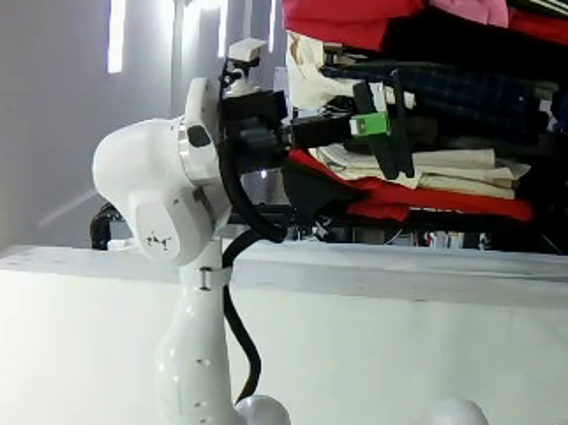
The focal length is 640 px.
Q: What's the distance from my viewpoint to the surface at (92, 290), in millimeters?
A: 2014 mm
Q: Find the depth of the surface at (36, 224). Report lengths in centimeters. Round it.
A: 253 cm
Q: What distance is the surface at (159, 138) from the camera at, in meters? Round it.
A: 0.70 m
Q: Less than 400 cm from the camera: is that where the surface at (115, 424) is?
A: yes
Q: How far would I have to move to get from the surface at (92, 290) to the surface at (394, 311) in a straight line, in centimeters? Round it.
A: 97 cm
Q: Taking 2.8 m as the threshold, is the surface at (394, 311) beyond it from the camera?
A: no
